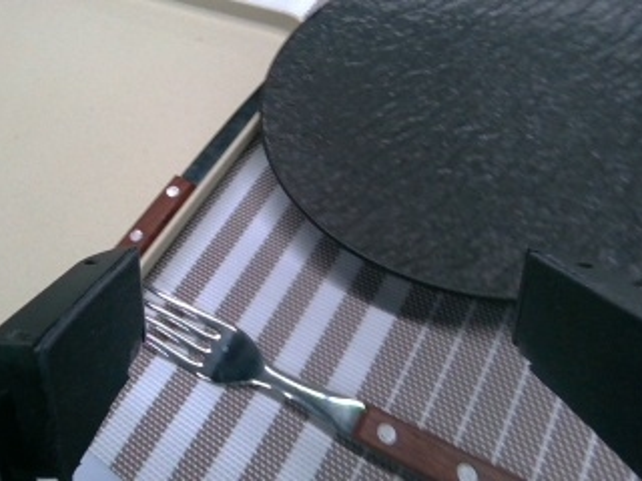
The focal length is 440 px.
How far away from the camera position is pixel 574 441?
0.159 metres

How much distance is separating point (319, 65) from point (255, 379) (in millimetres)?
162

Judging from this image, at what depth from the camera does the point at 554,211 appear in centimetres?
18.9

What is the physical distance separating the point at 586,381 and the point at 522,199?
0.128 meters

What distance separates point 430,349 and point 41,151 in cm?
23.4

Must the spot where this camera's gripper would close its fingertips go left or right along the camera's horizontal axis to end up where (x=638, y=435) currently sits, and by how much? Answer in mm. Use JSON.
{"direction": "right", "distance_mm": 48}

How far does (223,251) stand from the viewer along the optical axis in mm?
202

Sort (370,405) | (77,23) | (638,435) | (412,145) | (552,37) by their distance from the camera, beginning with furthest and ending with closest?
1. (77,23)
2. (552,37)
3. (412,145)
4. (370,405)
5. (638,435)

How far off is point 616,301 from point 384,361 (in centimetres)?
11.0

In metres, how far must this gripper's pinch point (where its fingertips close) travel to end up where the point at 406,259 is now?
0.068

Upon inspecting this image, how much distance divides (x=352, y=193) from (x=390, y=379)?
0.258ft

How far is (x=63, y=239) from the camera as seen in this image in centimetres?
21.0

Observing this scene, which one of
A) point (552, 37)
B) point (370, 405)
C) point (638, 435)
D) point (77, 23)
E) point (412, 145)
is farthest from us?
point (77, 23)

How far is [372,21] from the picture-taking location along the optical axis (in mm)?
247

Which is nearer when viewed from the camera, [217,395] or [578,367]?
[578,367]

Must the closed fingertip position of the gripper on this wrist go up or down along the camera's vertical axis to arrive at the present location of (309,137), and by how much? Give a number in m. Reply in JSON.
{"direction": "up", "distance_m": 0.056}

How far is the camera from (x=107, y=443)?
0.163m

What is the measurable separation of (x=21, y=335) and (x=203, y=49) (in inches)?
9.91

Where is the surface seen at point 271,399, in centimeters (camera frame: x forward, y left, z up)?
(17.0, 1.9, -6.2)

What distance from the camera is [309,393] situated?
16.7 cm

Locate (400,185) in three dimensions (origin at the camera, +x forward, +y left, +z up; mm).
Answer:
(198, -35, 25)

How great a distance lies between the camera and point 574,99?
21.7cm

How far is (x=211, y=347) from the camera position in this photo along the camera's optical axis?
7.04 inches

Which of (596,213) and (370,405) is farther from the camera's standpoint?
(596,213)

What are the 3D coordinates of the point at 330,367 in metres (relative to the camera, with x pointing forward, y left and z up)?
(0.174, -0.003, -0.051)

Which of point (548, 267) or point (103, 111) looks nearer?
point (548, 267)

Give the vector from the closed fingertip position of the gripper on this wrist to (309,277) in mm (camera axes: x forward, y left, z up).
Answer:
(80, 5, -10)
